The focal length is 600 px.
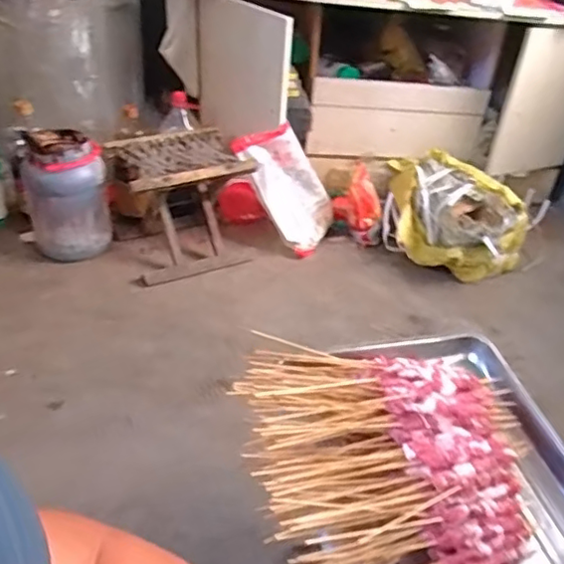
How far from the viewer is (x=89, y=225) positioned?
1345mm

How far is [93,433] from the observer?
1.052 metres

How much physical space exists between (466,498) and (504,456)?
68 millimetres

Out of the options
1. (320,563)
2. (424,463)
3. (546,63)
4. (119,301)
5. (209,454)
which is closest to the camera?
(320,563)

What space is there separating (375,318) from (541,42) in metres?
0.772

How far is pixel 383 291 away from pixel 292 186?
1.110ft

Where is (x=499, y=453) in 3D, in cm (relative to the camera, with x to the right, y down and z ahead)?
(23.9, 18.7, 64.4)

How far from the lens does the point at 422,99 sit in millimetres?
1559

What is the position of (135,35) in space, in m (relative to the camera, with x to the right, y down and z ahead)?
(-0.353, -0.599, 1.487)

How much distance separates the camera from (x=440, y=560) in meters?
0.594

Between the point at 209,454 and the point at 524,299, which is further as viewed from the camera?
the point at 524,299

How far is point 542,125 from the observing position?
157.8 cm

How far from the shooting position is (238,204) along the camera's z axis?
1.602 meters

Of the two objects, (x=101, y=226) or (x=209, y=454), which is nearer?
(x=209, y=454)

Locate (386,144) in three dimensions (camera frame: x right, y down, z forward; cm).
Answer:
(28.5, -37.3, 162.4)

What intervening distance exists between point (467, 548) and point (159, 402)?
2.148 ft

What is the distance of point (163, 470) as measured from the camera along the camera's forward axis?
39.42 inches

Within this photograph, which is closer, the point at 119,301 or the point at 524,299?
the point at 119,301

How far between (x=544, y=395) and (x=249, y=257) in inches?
28.51

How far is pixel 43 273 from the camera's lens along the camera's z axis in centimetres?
137.0

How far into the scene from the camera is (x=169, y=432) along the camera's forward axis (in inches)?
41.71

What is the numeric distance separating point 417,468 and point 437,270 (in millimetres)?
898

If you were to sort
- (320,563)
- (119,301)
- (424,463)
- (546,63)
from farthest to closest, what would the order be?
1. (546,63)
2. (119,301)
3. (424,463)
4. (320,563)
